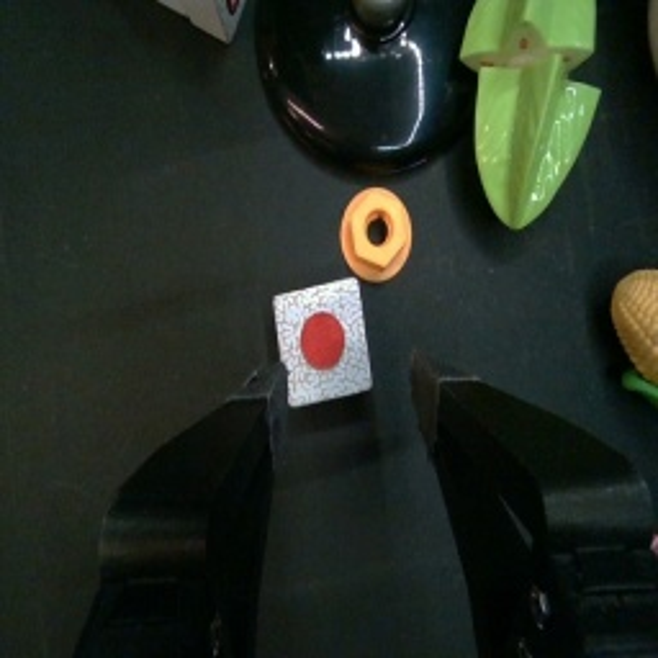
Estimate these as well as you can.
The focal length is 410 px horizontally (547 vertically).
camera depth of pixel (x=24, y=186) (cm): 19.5
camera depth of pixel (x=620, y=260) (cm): 19.8
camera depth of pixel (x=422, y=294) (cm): 19.5
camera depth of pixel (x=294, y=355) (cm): 17.2
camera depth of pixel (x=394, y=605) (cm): 18.5
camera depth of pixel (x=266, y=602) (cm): 18.4
